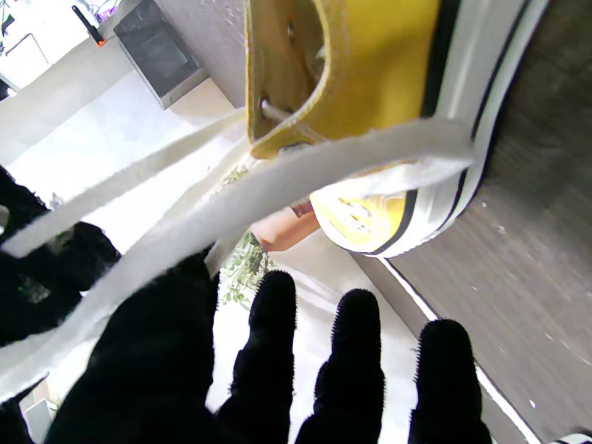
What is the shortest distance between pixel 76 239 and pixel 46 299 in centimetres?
2.3

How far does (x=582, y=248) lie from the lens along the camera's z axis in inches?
4.62

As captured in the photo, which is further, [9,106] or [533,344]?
[9,106]

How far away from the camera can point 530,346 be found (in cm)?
18.6

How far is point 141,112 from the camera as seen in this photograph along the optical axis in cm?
67.6

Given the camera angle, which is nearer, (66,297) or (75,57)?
(66,297)

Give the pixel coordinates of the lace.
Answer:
(236, 209)

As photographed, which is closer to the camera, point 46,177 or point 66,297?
point 66,297

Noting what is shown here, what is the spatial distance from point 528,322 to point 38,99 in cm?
90.3

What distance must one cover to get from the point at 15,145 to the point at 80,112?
156 mm

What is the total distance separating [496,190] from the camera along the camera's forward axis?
13.8 cm

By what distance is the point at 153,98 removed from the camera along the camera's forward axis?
68.1 cm

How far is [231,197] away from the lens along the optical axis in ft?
0.28

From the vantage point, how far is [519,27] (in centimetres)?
9.2

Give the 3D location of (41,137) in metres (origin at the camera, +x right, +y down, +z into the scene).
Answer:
(-0.543, -0.182, 0.672)

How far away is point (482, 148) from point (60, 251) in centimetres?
14.5

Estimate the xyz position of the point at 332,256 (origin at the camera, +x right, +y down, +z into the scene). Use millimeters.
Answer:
(51, 52, 514)

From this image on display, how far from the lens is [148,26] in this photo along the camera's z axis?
72.3 centimetres
